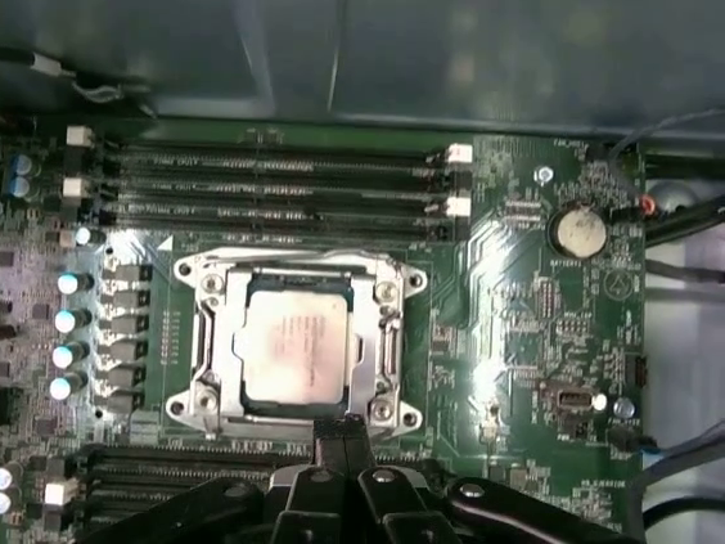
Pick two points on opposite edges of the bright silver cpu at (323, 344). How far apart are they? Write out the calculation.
True span: about 8.2 cm
Opposite edges: (193, 341), (402, 347)
Span in the image = sqrt((402 - 193)^2 + (347 - 341)^2) = 209 px
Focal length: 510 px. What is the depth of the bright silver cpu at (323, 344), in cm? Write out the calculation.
Depth = focal length * true span / span in the image = 510 * 8.2 / 209 = 20.0 cm
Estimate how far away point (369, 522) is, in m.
0.098
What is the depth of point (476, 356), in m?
0.207
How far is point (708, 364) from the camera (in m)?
0.222
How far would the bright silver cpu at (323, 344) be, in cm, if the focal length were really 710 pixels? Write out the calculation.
Depth = focal length * true span / span in the image = 710 * 8.2 / 209 = 27.9 cm
